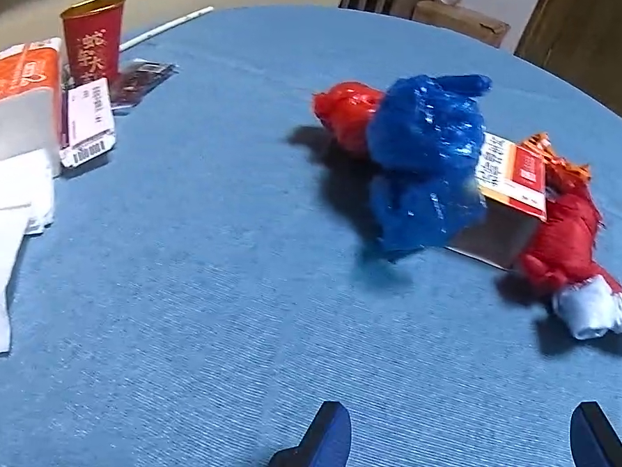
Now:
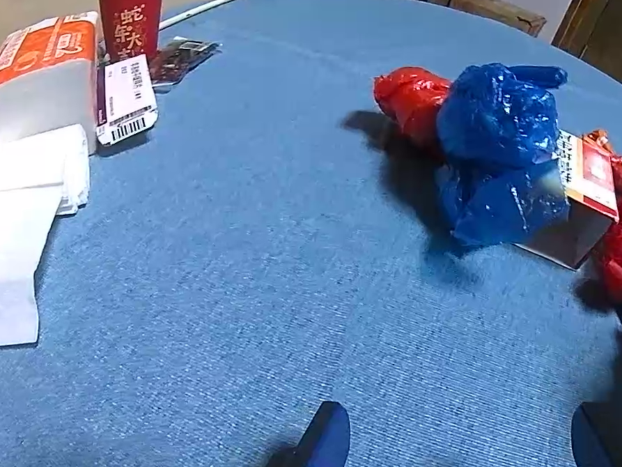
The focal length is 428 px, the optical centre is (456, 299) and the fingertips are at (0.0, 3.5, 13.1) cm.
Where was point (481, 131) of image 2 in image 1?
[404, 141]
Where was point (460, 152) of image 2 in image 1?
[385, 162]
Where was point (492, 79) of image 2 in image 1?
[414, 90]
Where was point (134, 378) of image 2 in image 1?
[92, 381]
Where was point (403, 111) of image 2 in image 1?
[340, 125]
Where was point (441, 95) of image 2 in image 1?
[374, 108]
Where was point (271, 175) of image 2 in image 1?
[217, 191]
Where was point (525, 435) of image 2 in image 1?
[451, 428]
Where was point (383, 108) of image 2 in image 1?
[324, 123]
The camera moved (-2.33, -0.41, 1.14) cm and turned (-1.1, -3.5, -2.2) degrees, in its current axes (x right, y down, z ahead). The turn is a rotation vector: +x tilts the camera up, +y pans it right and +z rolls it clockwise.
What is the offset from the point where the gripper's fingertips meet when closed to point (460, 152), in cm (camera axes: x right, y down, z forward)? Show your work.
In image 1: (385, 162)
Lens distortion: small
With the camera's turn undone = (385, 162) rotated by (1.1, 3.5, 2.2) degrees = (417, 152)
Shift in x = 417 − 460 = -43 px
Pixels from centre = 417 − 456 = -39 px
Depth = (focal length × move right − pixels from centre × move ahead) ÷ shift = (428 × (-2.33) − (-39) × 1.14) ÷ (-43) = (-997.24 − (-44.46)) ÷ (-43) = -952.78 ÷ (-43) = 22.2 cm
Right of the camera ≈ 0.2 cm
Down from the camera ≈ -7.9 cm
Offset = (right, down, depth) − fingertips = (0.2, -7.9, 22.2) − (0.0, 3.5, 13.1) = (0.2, -11.4, 9.1) cm
If I closed now, would that point be between the fingertips? no
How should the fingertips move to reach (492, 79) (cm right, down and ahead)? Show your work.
In image 1: (414, 90)
Lens distortion: too large to triangulate
Depth ≈ 19.6 cm
Right of the camera ≈ 1.8 cm
Down from the camera ≈ -11.2 cm
Offset = (right, down, depth) − fingertips = (1.8, -11.2, 19.6) − (0.0, 3.5, 13.1) = (1.8, -14.7, 6.5) cm
If I closed now, would that point be between the fingertips? no
